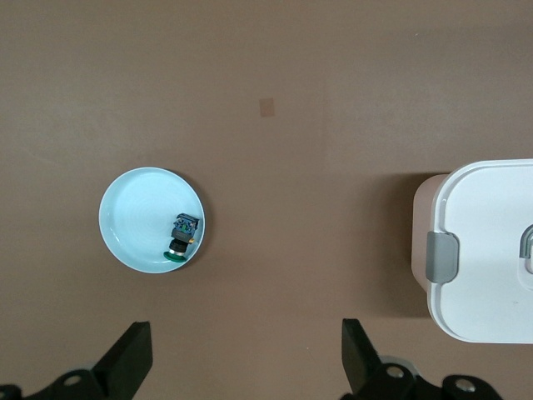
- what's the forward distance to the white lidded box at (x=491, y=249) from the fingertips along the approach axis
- 23.6 centimeters
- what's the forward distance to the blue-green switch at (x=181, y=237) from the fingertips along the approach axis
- 37.6 centimeters
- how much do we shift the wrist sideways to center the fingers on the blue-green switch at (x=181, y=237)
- left: 13.6 centimeters
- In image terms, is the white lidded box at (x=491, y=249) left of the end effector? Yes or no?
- no
